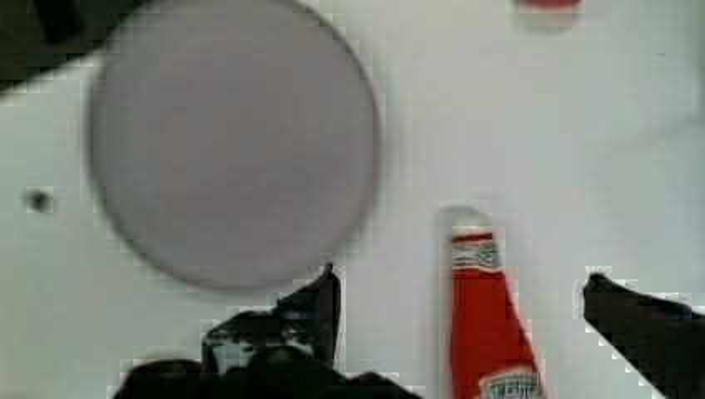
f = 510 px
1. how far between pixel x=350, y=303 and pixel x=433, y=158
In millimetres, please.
134
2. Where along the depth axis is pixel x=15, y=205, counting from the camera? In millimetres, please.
393
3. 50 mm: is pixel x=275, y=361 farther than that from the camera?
yes
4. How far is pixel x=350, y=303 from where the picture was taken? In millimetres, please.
416
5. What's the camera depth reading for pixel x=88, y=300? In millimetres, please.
402
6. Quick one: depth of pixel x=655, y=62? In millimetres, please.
404
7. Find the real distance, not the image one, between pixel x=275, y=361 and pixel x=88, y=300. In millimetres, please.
363
